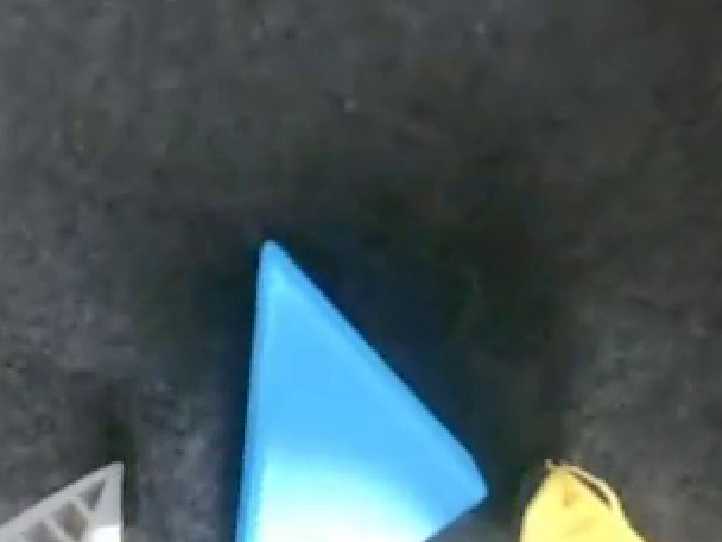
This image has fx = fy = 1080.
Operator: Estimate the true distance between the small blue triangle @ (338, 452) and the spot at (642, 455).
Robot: 3.2 cm
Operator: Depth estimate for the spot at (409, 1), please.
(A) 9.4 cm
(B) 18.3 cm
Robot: A
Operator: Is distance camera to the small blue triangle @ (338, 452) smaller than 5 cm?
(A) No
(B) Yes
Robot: A
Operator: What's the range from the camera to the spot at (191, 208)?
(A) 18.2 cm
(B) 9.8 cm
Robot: B
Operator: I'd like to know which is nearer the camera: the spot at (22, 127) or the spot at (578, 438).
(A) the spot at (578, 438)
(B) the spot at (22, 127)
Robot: B
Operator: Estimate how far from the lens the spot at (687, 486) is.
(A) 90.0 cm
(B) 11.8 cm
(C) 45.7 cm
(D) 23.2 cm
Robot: B
